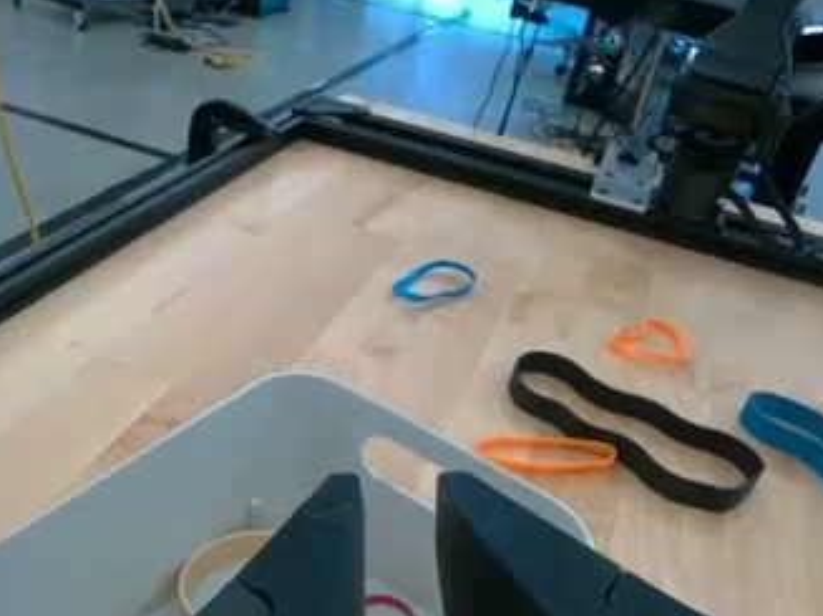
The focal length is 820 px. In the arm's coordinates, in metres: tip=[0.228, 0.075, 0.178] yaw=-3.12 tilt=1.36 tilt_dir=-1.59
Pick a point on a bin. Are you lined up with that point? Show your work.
Bin: at (114, 574)
Spot straight below the gripper: below the picture
Gap right in the picture ≈ -0.059 m
Gap up in the picture ≈ 0.117 m
Picture right, in the arm's axes = (cos(yaw), sin(yaw)) = (cos(-3.12), sin(-3.12)) = (-1.000, -0.022)
Picture up, in the arm's axes = (-sin(yaw), cos(yaw)) = (0.022, -1.000)
Move = gap right · picture right + gap up · picture up = -0.059 · (-1.000, -0.022) + 0.117 · (0.022, -1.000) = (0.062, -0.116) m
Target = tip + move = (0.228, 0.075) + (0.062, -0.116) = (0.290, -0.041) m
Distance to move = √(0.062² + (-0.116)²) = 0.132 m
Lined up (within 0.02 m)? 0.132 ≥ 0.02, so no
